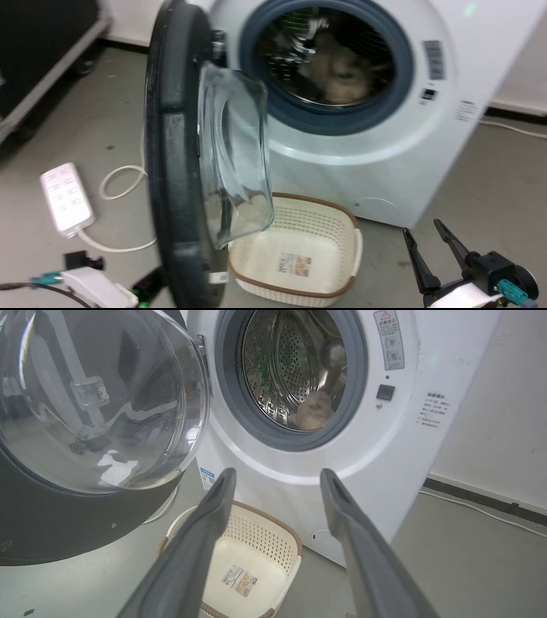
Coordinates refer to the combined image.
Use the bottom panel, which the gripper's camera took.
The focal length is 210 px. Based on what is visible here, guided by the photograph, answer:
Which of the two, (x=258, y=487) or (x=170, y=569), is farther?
(x=258, y=487)

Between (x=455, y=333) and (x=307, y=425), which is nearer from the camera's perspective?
(x=455, y=333)

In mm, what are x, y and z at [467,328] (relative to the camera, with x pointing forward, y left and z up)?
(228, -226, 156)

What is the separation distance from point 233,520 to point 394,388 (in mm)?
505

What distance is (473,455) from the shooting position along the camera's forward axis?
723 millimetres

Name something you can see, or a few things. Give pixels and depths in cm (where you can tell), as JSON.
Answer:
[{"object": "door", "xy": [86, 417]}, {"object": "machine", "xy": [385, 438], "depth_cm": 35.1}]

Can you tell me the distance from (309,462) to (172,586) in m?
0.43

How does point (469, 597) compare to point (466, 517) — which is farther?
point (466, 517)

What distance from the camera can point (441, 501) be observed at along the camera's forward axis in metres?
0.80

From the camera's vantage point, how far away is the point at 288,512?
1.888 feet

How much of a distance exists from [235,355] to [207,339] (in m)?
0.07

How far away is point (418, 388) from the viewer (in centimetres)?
28.2

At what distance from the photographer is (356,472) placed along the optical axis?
0.40m

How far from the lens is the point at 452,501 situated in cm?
79.5

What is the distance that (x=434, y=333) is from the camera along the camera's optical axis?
0.813 ft

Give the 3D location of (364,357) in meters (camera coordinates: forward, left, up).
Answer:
(0.319, -0.143, 0.163)

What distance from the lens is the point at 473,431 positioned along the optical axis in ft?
2.26

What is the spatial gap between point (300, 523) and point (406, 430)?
1.158ft
